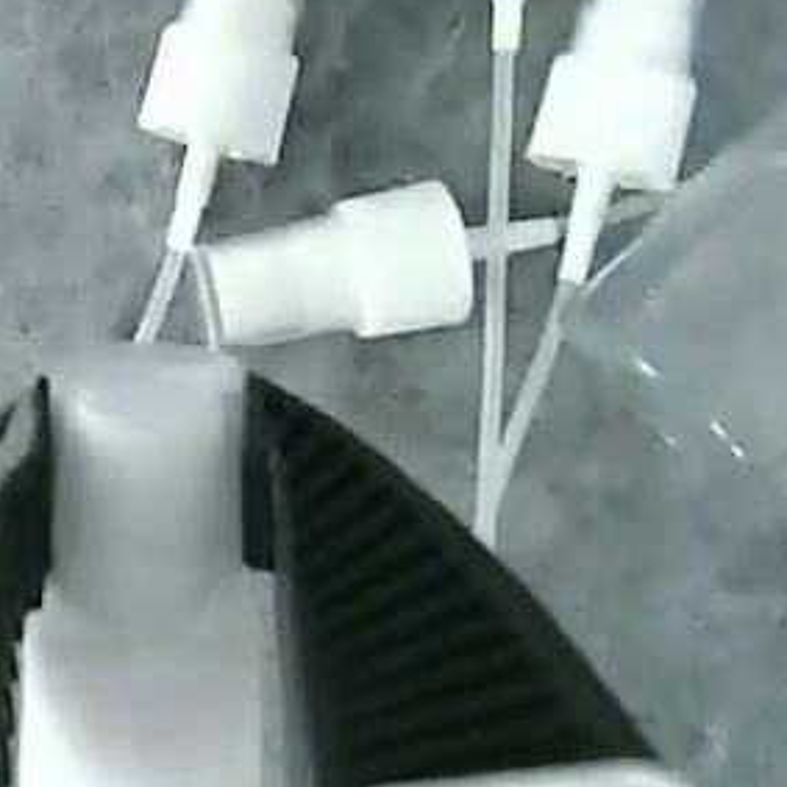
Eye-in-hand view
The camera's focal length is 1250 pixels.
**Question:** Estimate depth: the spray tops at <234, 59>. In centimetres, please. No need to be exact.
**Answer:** Close to 18 centimetres.

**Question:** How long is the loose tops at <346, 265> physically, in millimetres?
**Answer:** My estimate is 38 millimetres.

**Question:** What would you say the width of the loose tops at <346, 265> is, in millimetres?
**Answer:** I'd say 18 millimetres.

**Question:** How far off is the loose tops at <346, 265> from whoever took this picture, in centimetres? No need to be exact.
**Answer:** It's about 18 centimetres away.

